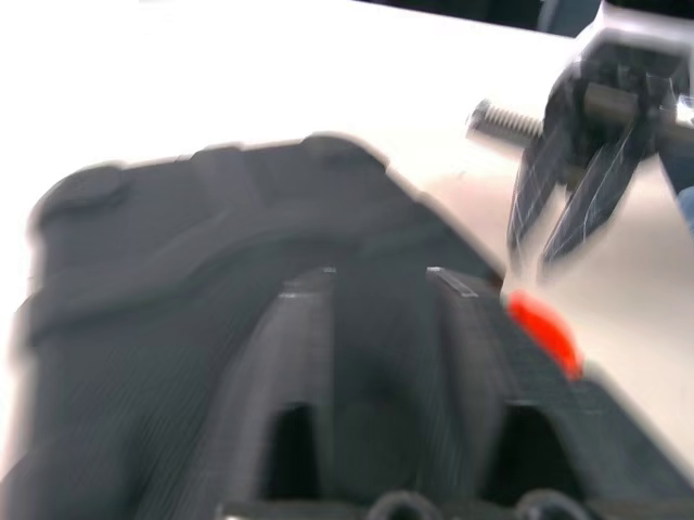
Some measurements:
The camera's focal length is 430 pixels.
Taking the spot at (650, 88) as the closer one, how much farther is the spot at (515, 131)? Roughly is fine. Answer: 0.03 m
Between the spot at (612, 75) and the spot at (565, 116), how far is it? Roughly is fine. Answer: 0.02 m
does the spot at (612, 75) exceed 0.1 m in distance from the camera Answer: Yes
